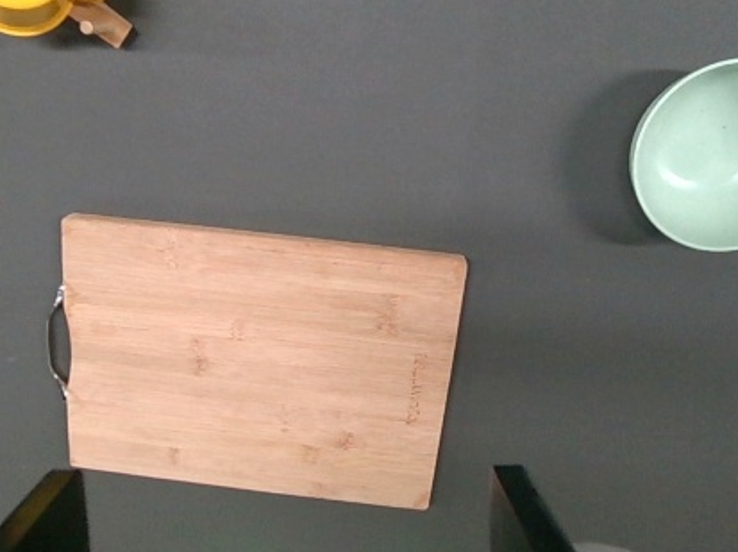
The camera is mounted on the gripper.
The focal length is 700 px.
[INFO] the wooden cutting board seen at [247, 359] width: 12.8 in
